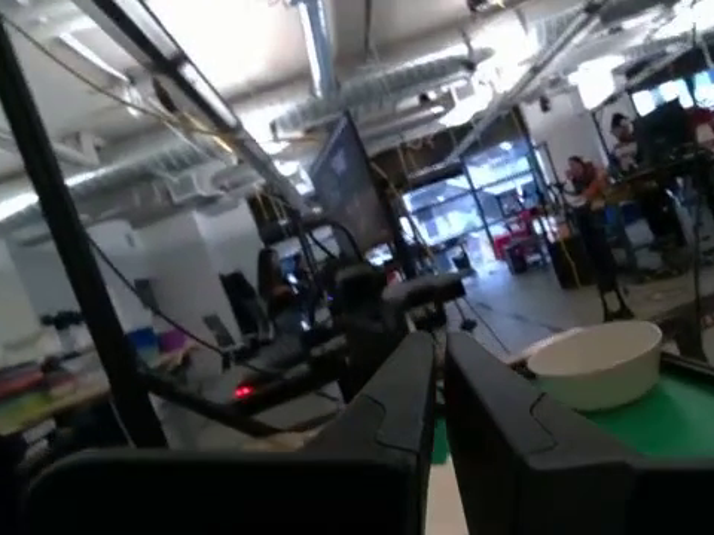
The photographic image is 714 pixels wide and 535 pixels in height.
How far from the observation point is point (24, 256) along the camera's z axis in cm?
373.2

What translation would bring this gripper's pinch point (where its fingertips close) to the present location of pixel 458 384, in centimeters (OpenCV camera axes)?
(0.1, 0.3, -1.9)

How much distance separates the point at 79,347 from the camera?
7.762ft

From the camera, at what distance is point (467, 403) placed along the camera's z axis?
0.08m

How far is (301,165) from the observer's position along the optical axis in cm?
481.8

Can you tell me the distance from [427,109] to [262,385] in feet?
14.51

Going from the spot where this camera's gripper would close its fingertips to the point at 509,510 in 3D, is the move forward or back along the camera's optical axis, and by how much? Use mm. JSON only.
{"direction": "back", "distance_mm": 44}

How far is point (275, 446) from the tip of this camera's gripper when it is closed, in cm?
73.4

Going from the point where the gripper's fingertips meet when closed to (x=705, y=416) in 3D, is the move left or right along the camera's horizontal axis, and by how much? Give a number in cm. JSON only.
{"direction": "right", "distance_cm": 34.3}

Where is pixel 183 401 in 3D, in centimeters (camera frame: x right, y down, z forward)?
(-26.9, 21.1, 77.4)

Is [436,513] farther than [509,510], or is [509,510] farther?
[436,513]

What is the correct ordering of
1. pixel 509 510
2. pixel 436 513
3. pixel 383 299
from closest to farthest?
pixel 509 510 → pixel 436 513 → pixel 383 299

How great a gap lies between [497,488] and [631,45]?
5754mm

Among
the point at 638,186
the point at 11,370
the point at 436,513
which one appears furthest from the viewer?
the point at 638,186

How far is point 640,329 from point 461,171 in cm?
459.8

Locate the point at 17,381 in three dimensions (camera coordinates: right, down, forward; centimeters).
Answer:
(-128.6, 43.3, 191.2)

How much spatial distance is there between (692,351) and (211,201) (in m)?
4.60

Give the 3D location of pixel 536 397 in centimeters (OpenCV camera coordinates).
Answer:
(2.7, 2.0, 7.2)

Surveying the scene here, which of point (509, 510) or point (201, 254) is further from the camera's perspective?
point (201, 254)

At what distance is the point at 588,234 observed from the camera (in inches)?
146.20

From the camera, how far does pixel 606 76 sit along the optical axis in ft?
15.49

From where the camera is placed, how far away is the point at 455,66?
448.4 centimetres

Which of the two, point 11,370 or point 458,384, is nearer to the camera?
point 458,384

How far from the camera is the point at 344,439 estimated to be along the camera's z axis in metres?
0.06

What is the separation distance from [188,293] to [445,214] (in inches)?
103.76

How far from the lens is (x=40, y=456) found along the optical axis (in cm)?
81.9
